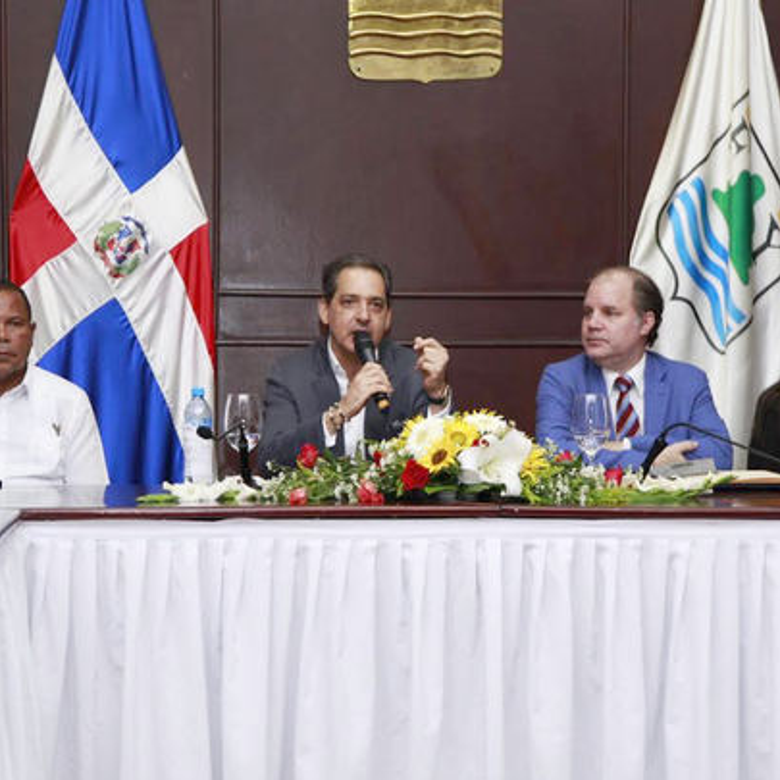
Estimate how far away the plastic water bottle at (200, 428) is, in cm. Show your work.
Edges: (196, 386), (200, 483)
Actual size across the line of sight: about 26.0 cm
Size in the image = sqrt((200 - 196)^2 + (483 - 386)^2) = 97 px
Focal length: about 1260 px
Distance from the camera = focal length * actual size / size in the image = 1260 * 26.0 / 97 = 337.7 cm
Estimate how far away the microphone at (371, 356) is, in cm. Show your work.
Edges: (359, 330), (388, 416)
Actual size across the line of sight: about 21.5 cm
Size in the image = sqrt((388 - 359)^2 + (416 - 330)^2) = 91 px
Distance from the camera = focal length * actual size / size in the image = 1260 * 21.5 / 91 = 297.7 cm
